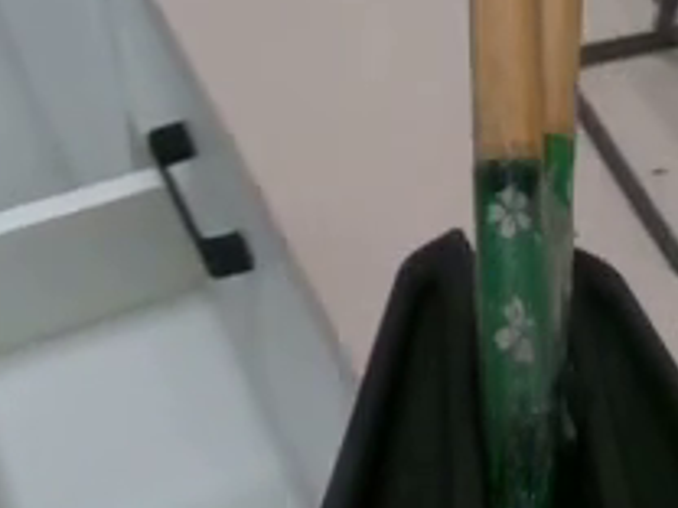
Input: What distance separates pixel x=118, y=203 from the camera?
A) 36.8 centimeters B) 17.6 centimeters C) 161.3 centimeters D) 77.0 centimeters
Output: D
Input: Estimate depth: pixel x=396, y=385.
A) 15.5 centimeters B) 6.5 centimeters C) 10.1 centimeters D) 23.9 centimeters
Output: C
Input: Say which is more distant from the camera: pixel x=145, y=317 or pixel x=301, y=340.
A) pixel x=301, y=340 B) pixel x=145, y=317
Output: B
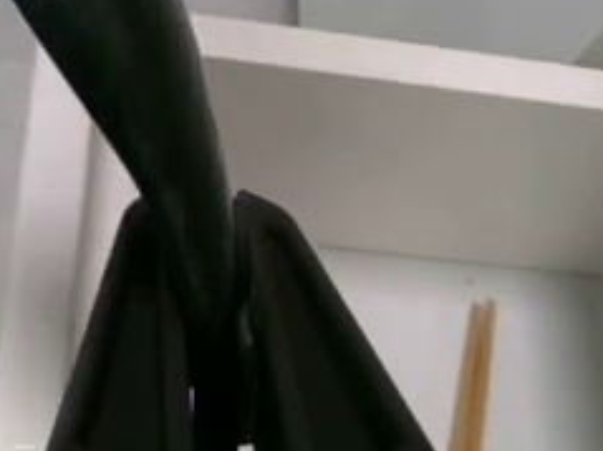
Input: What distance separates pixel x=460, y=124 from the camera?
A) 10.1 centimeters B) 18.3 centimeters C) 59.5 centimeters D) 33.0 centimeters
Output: D
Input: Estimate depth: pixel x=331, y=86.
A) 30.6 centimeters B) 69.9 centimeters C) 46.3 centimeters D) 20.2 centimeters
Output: A
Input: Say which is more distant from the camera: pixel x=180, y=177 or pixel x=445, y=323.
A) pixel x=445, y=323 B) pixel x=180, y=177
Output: A
